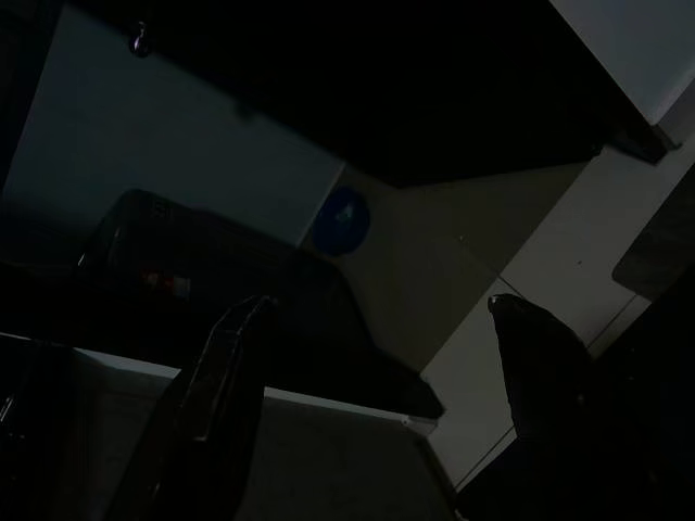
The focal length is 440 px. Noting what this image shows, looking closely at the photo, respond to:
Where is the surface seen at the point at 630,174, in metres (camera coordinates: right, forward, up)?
(0.561, 0.876, 0.169)

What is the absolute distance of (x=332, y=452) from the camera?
77.2 centimetres

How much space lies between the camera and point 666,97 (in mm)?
764

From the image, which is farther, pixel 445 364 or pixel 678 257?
pixel 445 364

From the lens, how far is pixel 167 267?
3.388ft

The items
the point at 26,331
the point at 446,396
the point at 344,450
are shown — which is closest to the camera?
the point at 26,331

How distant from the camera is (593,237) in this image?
2.918 ft

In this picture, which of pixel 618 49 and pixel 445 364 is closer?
pixel 618 49

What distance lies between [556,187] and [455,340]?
1.388 feet

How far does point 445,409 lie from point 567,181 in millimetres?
580

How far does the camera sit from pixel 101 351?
668 mm

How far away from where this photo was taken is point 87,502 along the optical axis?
0.510m

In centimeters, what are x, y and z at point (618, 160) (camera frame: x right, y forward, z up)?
(55.7, 90.8, 20.4)

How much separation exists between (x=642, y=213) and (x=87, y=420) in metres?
0.984

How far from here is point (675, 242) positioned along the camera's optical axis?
767 millimetres

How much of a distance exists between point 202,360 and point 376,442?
841mm

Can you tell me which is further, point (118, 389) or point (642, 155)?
point (642, 155)

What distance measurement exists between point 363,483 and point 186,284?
575 millimetres

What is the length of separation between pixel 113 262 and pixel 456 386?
80.3 cm

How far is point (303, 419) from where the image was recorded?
802 millimetres

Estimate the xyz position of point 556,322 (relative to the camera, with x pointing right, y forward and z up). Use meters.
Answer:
(0.047, 0.099, -0.014)

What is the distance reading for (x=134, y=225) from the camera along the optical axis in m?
1.082

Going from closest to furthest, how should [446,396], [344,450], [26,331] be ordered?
1. [26,331]
2. [344,450]
3. [446,396]
